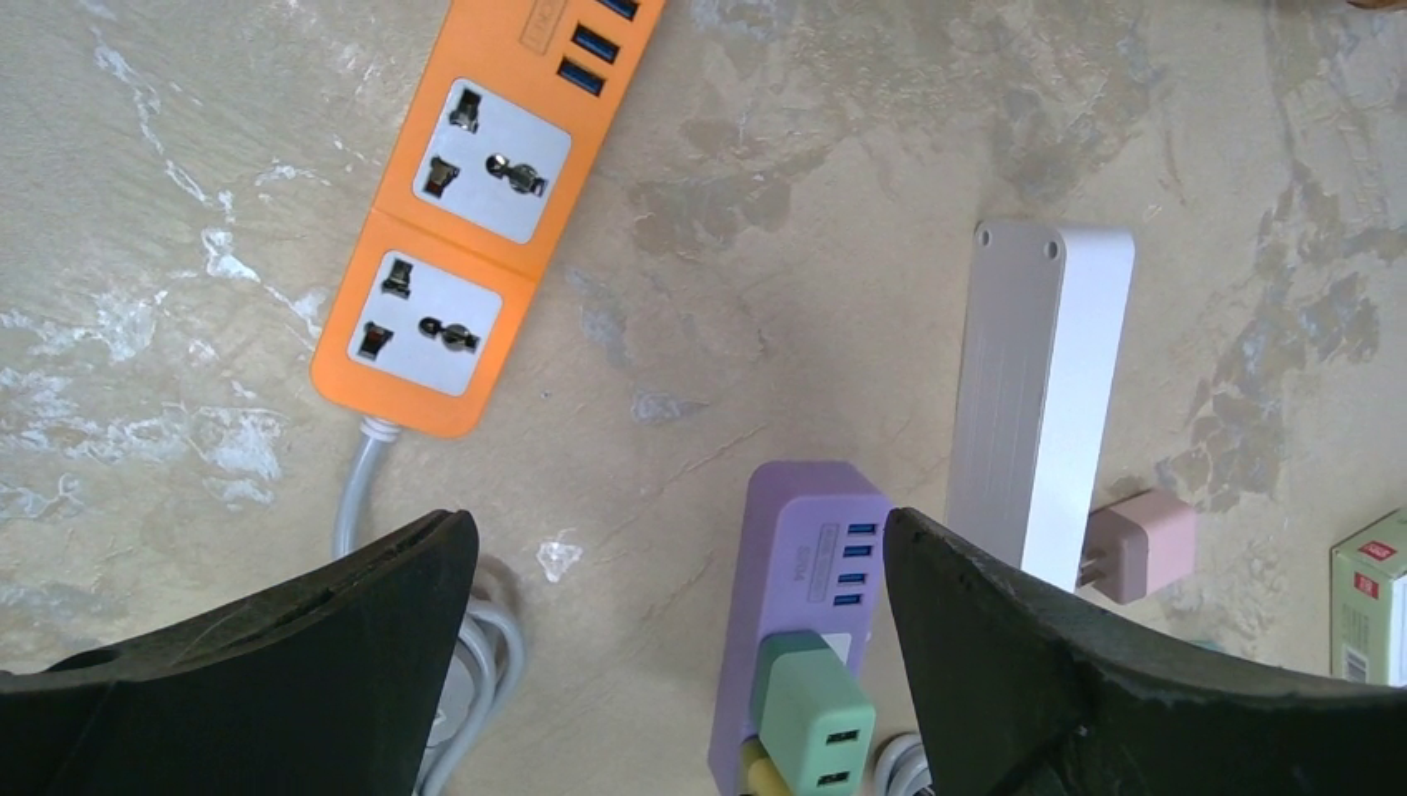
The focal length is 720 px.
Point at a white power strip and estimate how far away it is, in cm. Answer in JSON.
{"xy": [1052, 272], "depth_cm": 24.2}
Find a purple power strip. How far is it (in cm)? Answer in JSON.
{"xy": [808, 576], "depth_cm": 27.1}
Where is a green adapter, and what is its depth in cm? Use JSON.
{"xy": [813, 708], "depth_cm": 23.7}
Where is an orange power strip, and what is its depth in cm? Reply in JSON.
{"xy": [535, 58], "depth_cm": 18.9}
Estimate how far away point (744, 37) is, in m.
0.231
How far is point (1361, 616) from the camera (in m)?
0.414
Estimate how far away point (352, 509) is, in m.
0.227
